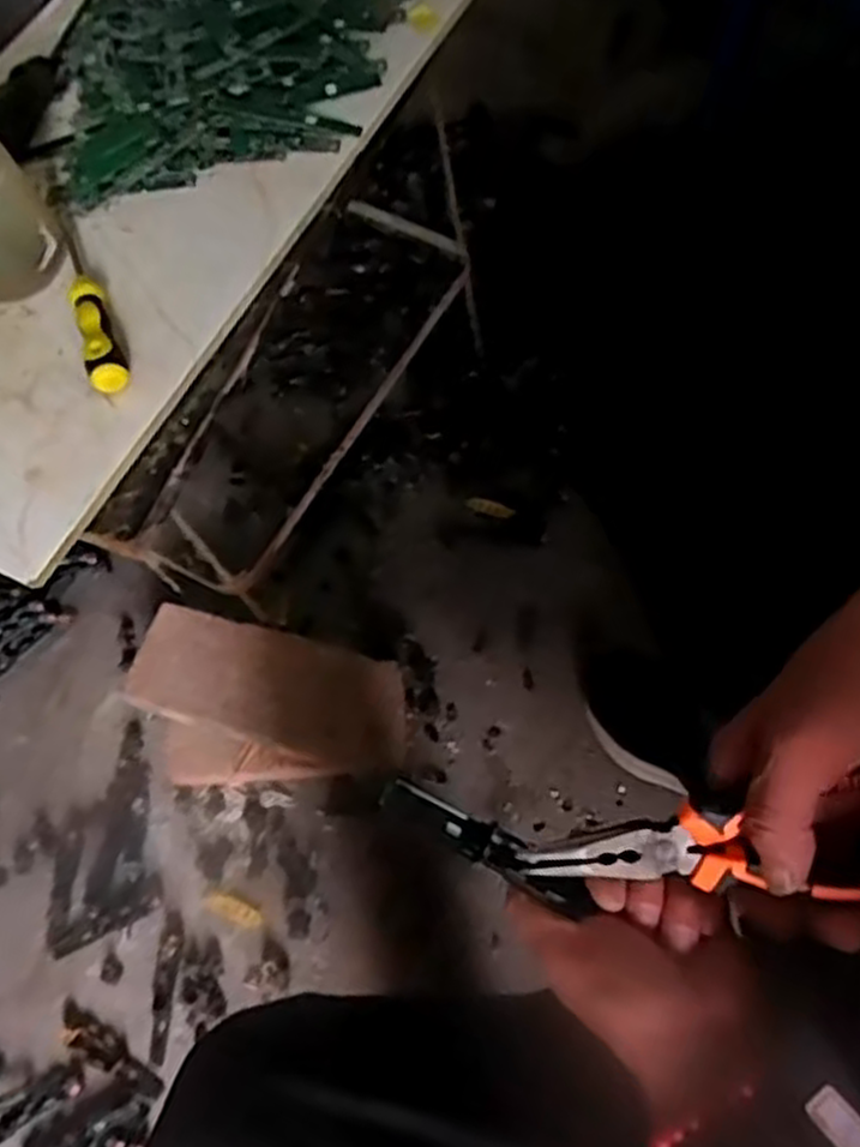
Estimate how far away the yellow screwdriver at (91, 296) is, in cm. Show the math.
Opposite edges: (62, 217), (121, 394)
Actual size across the view ≈ 11.2 cm
Apparent size = √((121 − 62)² + (394 − 217)²) = 187 px
Focal length ≈ 900 px
Depth = focal length × actual size ÷ apparent size = 900 × 11.2 ÷ 187 = 53.9 cm
